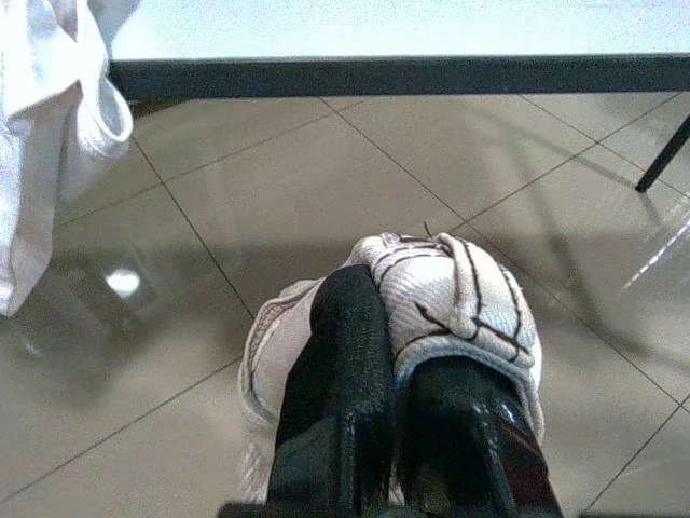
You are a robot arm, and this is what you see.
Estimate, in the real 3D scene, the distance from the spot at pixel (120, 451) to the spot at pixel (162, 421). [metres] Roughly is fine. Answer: About 0.08 m, straight-line.
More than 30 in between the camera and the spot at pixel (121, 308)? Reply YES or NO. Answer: YES
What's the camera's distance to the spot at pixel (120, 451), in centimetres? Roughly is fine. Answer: Its depth is about 80 cm.
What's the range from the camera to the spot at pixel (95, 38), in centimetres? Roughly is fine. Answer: About 17 cm.
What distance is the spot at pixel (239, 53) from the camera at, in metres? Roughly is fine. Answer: 0.18 m from the camera.
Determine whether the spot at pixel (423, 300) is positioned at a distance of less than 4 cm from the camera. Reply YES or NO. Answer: NO
